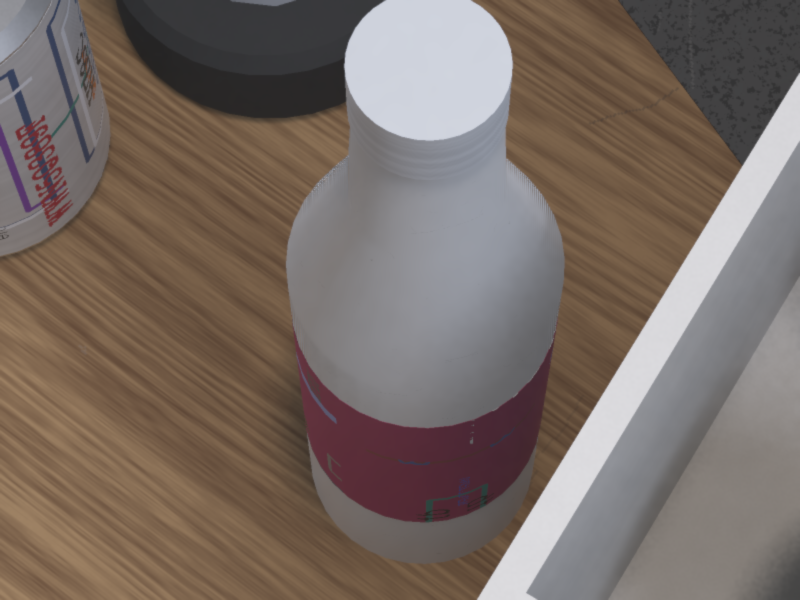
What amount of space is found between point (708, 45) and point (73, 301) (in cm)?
19.6

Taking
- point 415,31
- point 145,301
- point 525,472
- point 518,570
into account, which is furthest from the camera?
point 145,301

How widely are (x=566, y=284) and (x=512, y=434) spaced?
113 millimetres

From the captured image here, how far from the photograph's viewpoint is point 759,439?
63.4 cm

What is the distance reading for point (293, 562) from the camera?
62.6 centimetres

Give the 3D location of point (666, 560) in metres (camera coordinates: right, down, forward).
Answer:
(0.070, 0.069, 0.622)

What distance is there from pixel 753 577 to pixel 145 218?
0.639 feet

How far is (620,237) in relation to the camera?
65.9cm

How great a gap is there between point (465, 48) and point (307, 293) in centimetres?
9.1

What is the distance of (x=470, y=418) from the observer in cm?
51.8

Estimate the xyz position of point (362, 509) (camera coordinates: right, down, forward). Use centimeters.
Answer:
(-0.9, 5.3, 59.3)

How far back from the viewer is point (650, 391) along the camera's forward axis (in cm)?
41.4

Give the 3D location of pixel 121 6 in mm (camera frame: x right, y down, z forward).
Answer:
(-78, -82, 660)

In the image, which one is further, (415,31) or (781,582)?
(781,582)

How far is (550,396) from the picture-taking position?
64.2 centimetres

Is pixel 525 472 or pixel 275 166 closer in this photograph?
pixel 525 472

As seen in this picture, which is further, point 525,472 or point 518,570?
point 525,472

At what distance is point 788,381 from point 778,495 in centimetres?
3.2

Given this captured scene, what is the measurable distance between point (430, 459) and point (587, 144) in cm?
16.0

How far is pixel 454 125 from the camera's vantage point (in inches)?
16.40

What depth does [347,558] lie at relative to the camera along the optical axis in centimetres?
62.6

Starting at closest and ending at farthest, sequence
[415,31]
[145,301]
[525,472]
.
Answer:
[415,31]
[525,472]
[145,301]

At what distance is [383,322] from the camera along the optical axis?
0.482m
